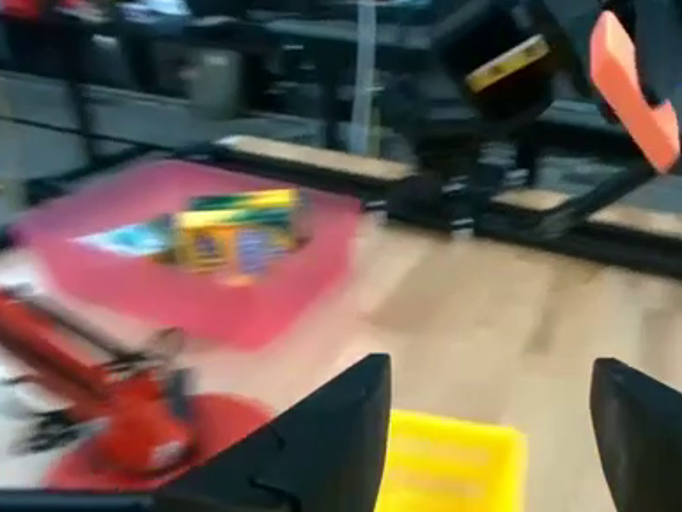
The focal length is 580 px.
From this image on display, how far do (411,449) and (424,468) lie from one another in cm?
1.6

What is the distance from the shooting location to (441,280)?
584 mm

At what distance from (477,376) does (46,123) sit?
4069 millimetres

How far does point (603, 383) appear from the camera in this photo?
0.303 ft

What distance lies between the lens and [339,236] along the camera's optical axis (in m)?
0.580

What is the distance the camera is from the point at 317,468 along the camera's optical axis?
6.4 cm

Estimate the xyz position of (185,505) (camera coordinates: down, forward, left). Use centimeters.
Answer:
(1.6, 3.8, 1.0)

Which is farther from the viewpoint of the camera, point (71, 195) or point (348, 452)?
point (71, 195)

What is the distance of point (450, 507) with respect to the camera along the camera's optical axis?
34.3cm

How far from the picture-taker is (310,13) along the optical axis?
113.8 centimetres

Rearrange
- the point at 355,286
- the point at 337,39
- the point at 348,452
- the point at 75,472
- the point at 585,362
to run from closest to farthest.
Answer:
the point at 348,452, the point at 75,472, the point at 585,362, the point at 355,286, the point at 337,39

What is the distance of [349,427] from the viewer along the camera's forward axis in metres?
0.075

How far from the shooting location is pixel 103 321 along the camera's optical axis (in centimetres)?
54.2

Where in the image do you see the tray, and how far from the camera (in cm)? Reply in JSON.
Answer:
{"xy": [440, 486], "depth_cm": 34.3}

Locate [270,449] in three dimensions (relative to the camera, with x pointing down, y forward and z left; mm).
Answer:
(23, 68, 8)

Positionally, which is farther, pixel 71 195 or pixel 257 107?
pixel 257 107

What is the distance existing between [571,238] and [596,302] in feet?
0.351

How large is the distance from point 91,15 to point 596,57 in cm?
274.7
